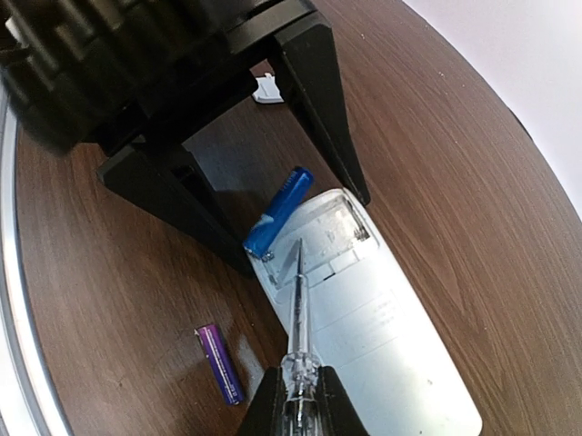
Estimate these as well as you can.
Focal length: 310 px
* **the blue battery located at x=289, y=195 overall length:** 42 mm.
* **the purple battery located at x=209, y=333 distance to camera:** 145 mm.
